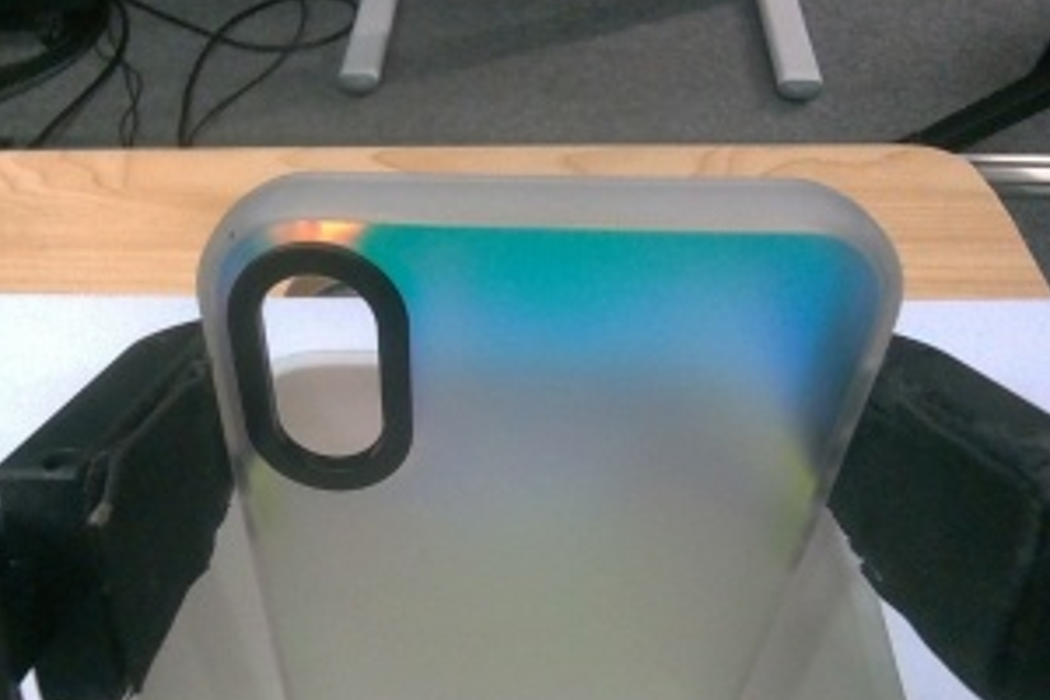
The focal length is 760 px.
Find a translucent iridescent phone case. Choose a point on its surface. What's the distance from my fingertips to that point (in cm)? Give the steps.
Where the fingertips would meet: at (506, 368), depth ~ 11.2 cm
Translucent iridescent phone case: at (523, 561), depth ~ 8.9 cm
Ahead = object depth - fingertip depth = 8.9 - 11.2 = -2.3 cm
Right of the fingertips ~ 0.0 cm
Down from the fingertips ~ 2.1 cm
Distance = sqrt(ahead**2 + right**2 + down**2) = sqrt((-2.3)**2 + 0.0**2 + 2.1**2) = 3.1 cm
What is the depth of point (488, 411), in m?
0.079
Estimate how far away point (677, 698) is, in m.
0.102
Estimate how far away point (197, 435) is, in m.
0.081
